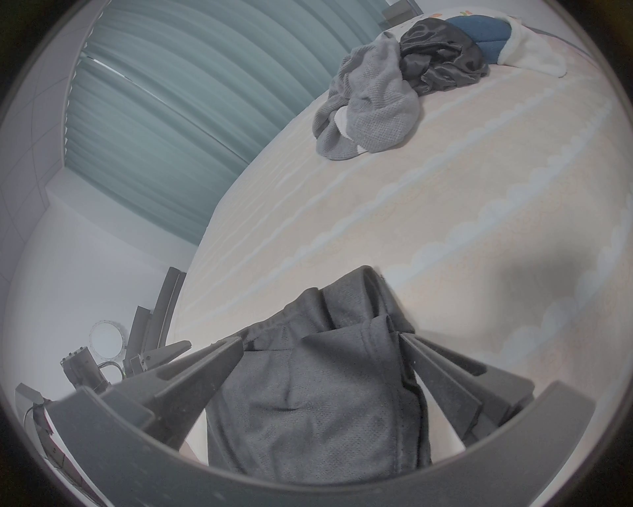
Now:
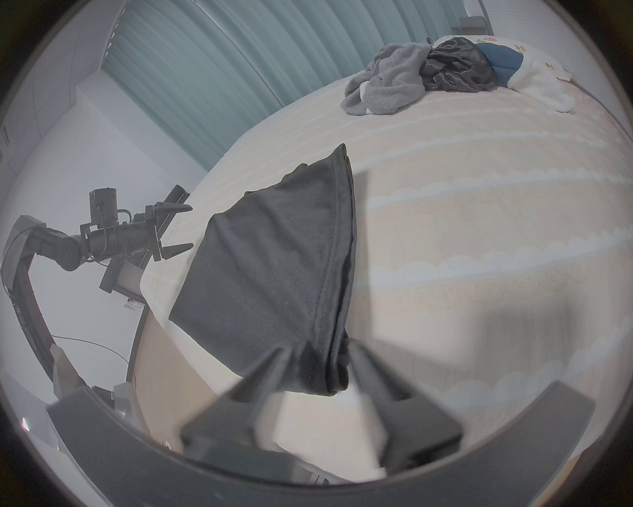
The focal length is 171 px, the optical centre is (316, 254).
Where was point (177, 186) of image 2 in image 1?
[171, 268]
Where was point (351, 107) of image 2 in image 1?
[333, 150]
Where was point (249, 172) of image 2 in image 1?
[234, 267]
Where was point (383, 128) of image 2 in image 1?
[405, 176]
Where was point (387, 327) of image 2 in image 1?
moved
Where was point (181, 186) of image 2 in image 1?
[175, 267]
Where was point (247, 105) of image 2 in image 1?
[214, 171]
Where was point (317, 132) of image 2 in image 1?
[301, 197]
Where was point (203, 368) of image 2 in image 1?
out of view
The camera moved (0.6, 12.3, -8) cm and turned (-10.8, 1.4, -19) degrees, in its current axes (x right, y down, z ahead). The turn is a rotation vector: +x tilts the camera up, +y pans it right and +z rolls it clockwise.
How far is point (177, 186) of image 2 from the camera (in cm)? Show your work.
In image 1: (171, 268)
Lens distortion: too large to triangulate
Estimated depth ≈ 184.8 cm
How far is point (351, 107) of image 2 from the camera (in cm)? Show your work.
In image 1: (333, 150)
Lens distortion: too large to triangulate
Estimated depth ≈ 28.9 cm
